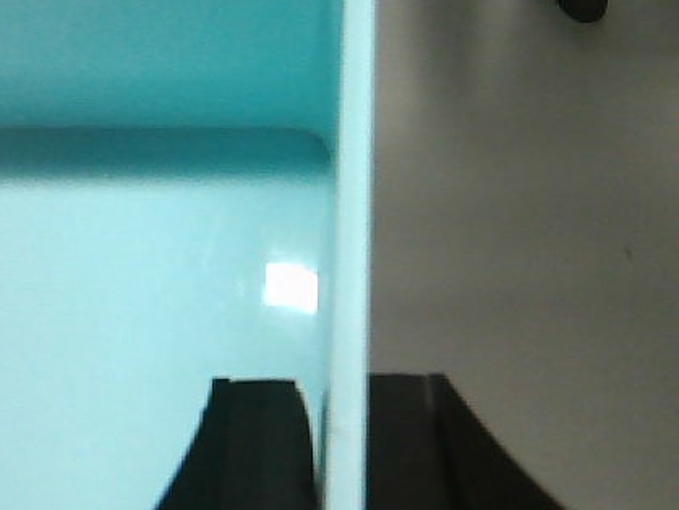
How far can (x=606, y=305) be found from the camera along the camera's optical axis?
132.4 cm

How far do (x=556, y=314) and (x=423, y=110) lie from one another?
472 mm

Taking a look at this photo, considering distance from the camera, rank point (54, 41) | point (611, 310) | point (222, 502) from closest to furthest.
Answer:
point (222, 502) < point (54, 41) < point (611, 310)

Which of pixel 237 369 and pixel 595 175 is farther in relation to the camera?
pixel 595 175

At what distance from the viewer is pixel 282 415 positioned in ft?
0.337

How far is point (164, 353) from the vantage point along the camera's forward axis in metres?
0.213

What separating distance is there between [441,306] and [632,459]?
1.165 ft

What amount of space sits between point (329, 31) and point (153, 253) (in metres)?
0.078

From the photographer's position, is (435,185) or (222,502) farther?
(435,185)

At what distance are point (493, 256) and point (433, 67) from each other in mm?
449

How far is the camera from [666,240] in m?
1.399

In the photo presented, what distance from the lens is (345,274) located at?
10.7cm

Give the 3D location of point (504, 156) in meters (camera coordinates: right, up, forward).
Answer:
(0.302, 0.182, 1.469)

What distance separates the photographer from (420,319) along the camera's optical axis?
130.8 centimetres

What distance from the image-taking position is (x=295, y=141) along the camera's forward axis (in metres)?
0.247

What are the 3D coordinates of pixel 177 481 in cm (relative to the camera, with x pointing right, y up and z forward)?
(-1.8, -2.6, 9.2)

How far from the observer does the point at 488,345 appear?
1.275m

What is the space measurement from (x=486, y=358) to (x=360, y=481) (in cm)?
120.3

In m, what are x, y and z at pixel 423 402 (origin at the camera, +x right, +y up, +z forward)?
(0.011, -0.018, 0.102)

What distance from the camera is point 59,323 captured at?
8.37 inches

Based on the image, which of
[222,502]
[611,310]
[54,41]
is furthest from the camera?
[611,310]

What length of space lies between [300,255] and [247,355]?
0.033m
